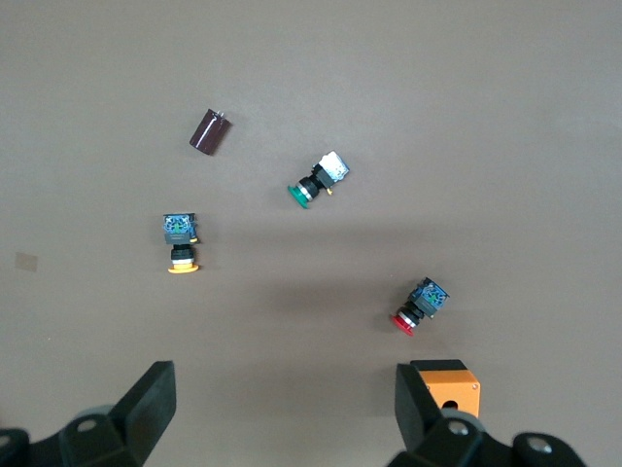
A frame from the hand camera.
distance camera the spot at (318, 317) 53.8 cm
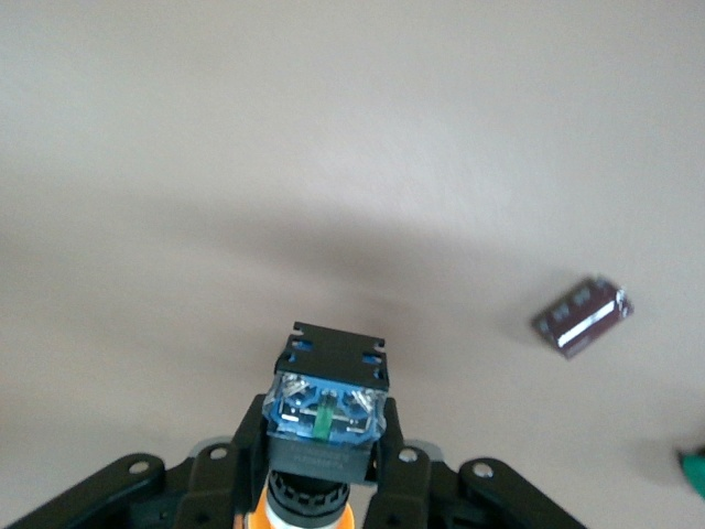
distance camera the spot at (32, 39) 29.5 cm
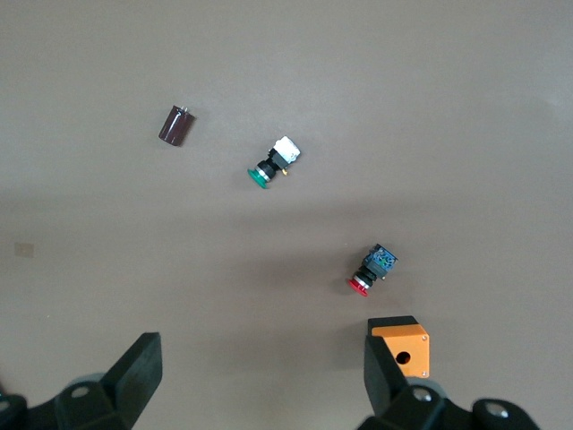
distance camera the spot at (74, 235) 54.4 cm
